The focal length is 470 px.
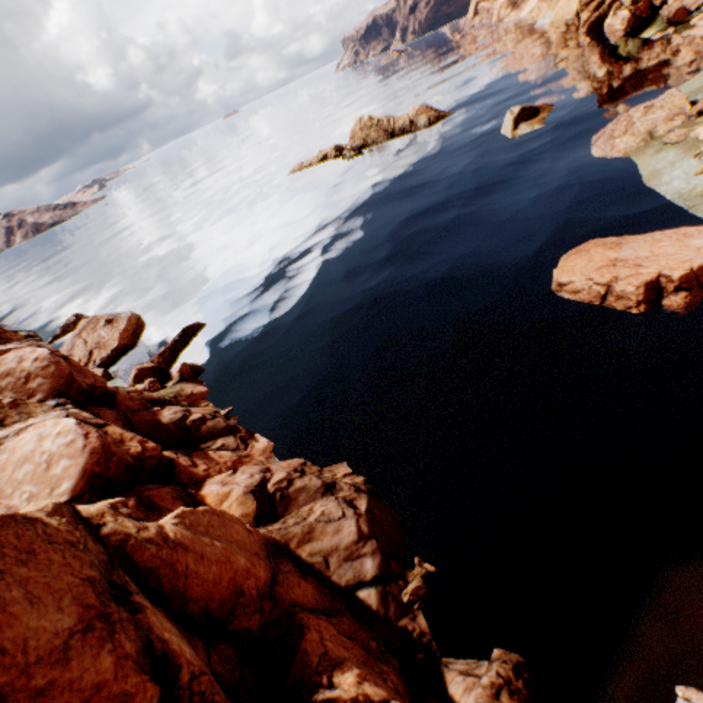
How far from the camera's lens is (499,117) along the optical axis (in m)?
33.7

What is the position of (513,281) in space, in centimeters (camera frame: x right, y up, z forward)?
(534, 233, 1560)

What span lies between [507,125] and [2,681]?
109 feet

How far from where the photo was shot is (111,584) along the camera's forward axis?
453 centimetres

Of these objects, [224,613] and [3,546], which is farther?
[224,613]

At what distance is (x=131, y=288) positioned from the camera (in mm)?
36405

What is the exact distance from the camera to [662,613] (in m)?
6.93

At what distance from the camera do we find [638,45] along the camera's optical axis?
34.3 metres

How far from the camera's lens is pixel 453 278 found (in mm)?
17350

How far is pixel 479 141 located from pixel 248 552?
30.4 meters

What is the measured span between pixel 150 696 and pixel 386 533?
6.16m

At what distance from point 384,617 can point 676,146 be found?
1986cm

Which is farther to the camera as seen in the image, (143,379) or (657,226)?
(143,379)

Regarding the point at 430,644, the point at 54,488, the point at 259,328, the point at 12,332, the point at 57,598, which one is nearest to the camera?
the point at 57,598

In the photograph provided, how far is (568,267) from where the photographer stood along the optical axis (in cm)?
1445

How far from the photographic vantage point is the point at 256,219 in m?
38.5

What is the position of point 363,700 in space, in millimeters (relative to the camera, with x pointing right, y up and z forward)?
(125, -3866, 5138)

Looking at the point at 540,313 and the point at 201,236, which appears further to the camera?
the point at 201,236

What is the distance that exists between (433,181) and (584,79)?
1501cm

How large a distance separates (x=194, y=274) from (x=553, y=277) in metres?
25.2

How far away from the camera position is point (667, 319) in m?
11.6

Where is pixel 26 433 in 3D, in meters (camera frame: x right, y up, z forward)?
(-6.39, -1.59, 8.99)

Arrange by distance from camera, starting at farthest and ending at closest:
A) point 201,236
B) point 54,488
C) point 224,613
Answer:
point 201,236 > point 54,488 > point 224,613
